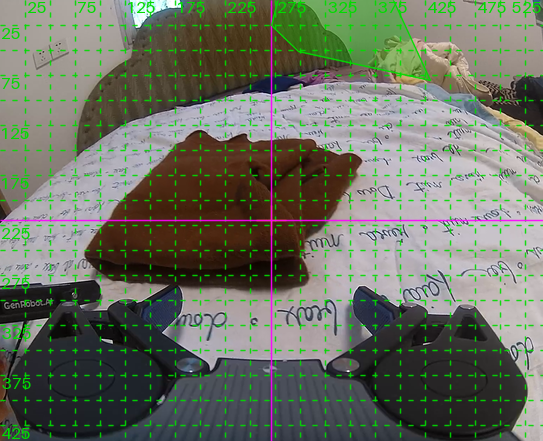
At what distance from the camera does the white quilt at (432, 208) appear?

22.0 cm.

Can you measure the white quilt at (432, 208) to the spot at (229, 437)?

25.1 cm.

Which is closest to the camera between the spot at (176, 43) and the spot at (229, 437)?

The spot at (229, 437).

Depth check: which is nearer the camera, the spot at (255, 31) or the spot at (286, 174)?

The spot at (286, 174).

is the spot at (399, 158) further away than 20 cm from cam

Yes.

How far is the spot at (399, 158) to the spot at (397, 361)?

31.1 cm.

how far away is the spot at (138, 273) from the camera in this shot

20.6 cm.

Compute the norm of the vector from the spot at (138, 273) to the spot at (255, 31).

161.9 cm.

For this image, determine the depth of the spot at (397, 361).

5.4 cm.

